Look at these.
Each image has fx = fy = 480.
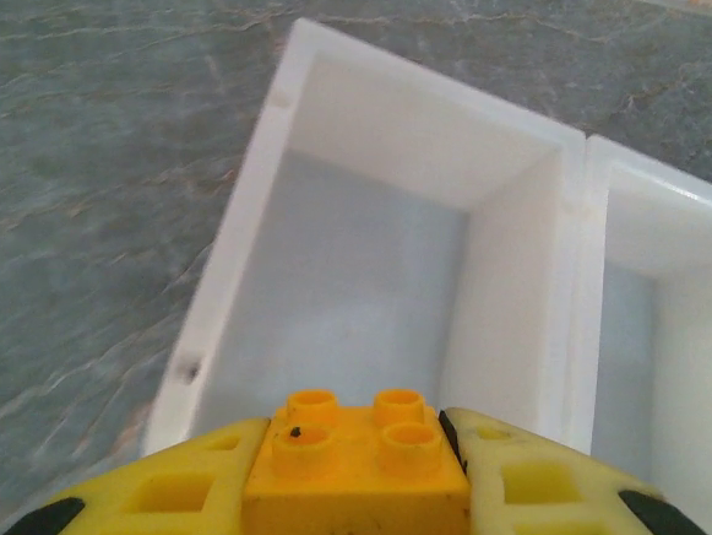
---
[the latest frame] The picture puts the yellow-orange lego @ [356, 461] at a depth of 68 mm.
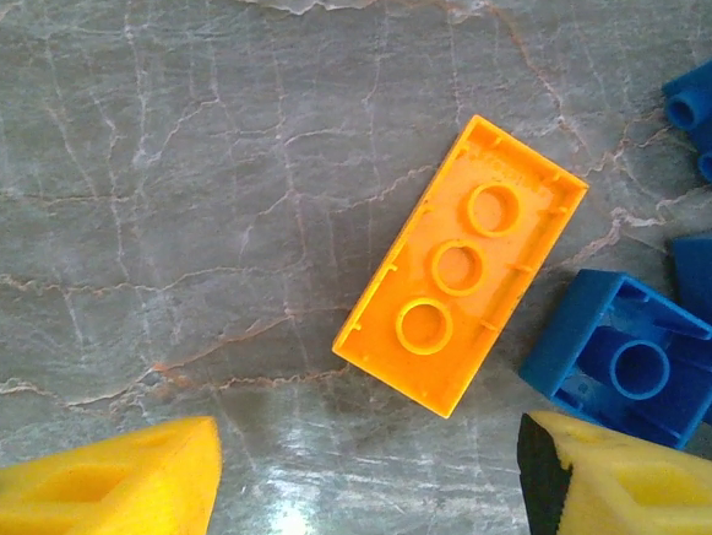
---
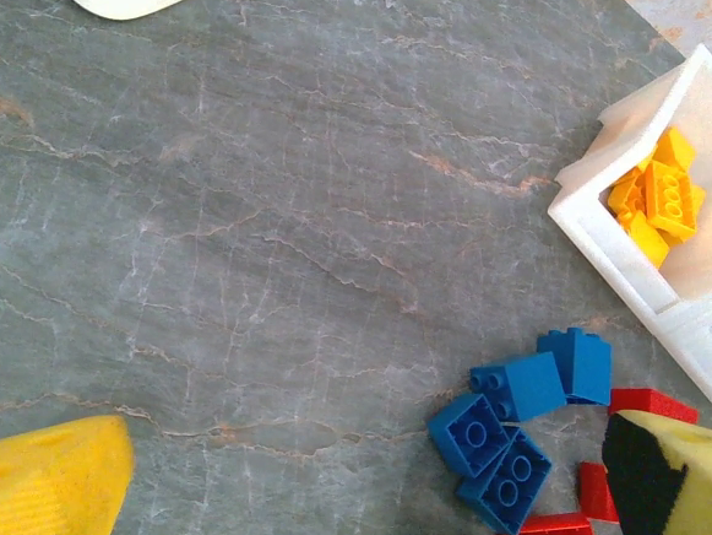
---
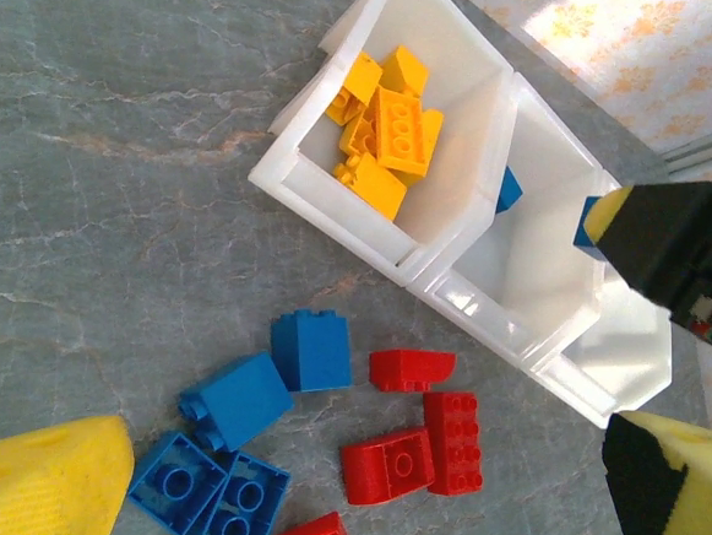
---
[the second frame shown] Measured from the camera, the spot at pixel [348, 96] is 122 mm away.
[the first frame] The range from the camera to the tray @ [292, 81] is 160 mm.
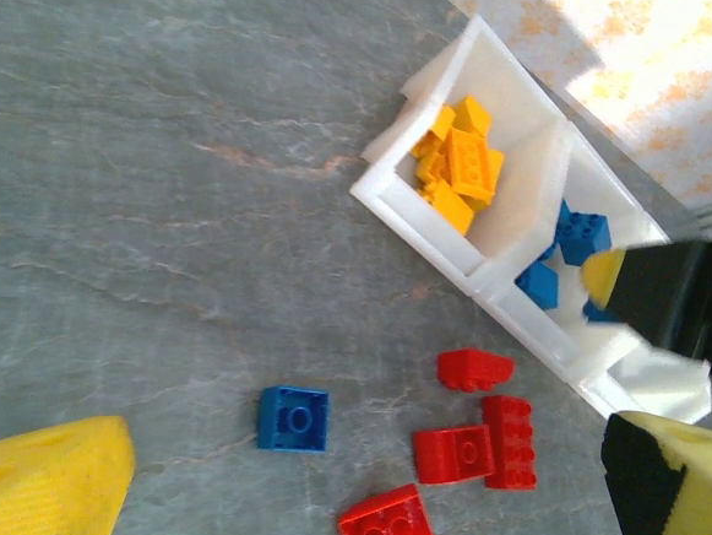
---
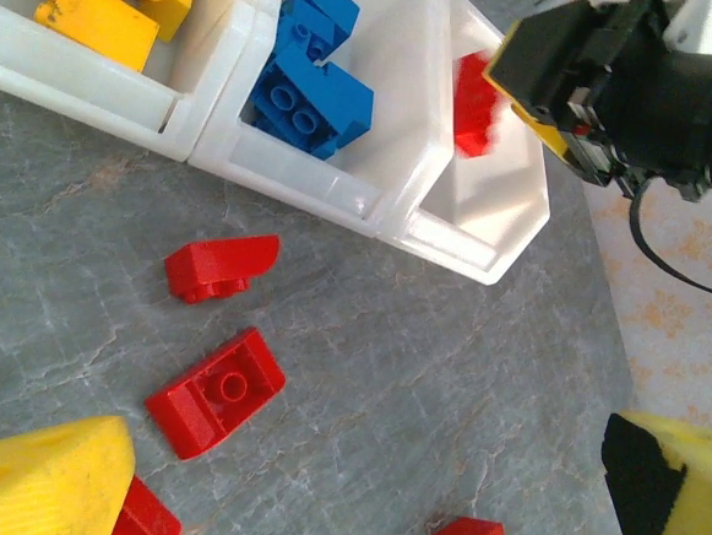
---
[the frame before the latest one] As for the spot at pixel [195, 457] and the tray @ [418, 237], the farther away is the tray @ [418, 237].
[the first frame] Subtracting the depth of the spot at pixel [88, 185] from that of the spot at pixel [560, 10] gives 110 mm.
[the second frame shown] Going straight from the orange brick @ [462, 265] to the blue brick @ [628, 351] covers 44 mm.
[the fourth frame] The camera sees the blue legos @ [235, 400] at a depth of 226 mm.
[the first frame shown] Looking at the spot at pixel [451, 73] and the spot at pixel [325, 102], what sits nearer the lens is the spot at pixel [325, 102].
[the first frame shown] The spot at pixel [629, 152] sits 191 mm from the camera.
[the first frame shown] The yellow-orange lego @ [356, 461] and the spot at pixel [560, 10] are 351 mm apart.
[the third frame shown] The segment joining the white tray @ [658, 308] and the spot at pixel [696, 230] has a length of 96 mm.
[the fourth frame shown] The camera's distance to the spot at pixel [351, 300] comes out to 317 mm.
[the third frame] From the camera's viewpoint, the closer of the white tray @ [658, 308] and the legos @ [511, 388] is the legos.
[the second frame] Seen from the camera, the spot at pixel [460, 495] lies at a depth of 127 mm.
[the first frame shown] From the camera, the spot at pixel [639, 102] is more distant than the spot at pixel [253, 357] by 109 mm.
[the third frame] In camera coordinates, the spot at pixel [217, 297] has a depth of 241 mm.
